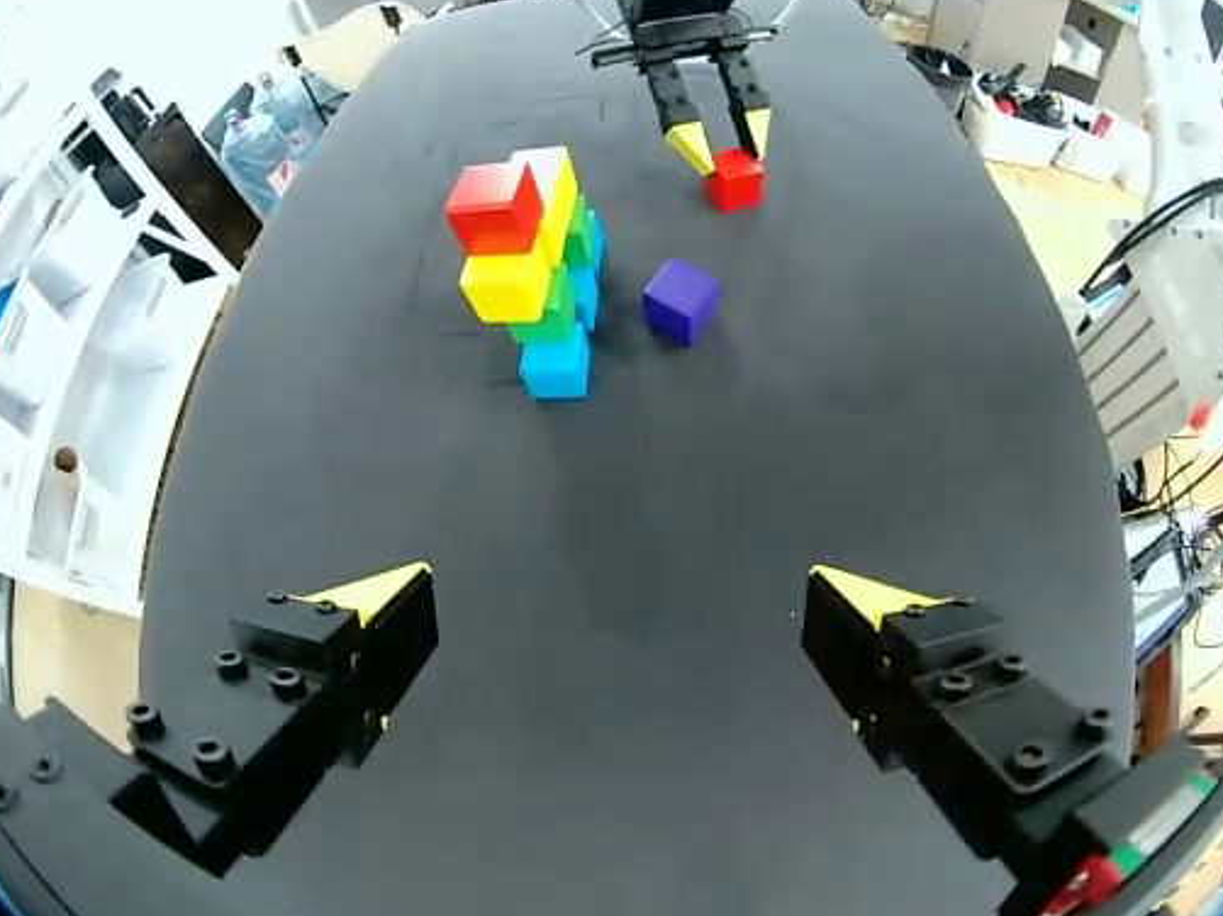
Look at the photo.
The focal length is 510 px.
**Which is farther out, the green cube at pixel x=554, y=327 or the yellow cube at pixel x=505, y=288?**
The green cube.

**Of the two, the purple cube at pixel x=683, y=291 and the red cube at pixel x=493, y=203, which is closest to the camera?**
The red cube.

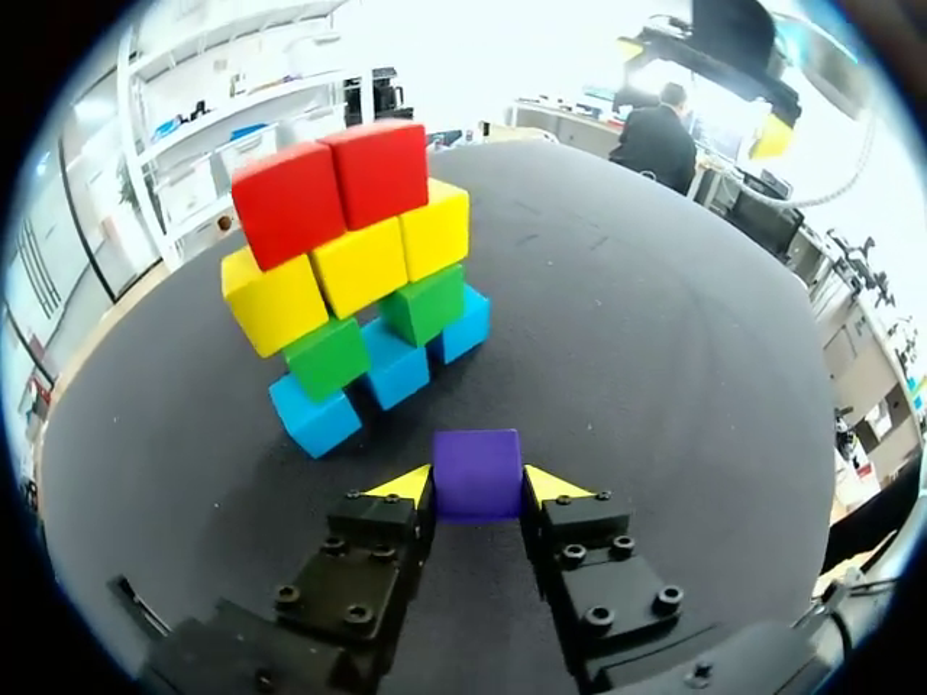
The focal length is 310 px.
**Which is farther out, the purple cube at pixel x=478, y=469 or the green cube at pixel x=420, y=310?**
The green cube.

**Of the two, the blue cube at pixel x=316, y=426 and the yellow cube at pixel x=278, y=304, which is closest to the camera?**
The yellow cube.

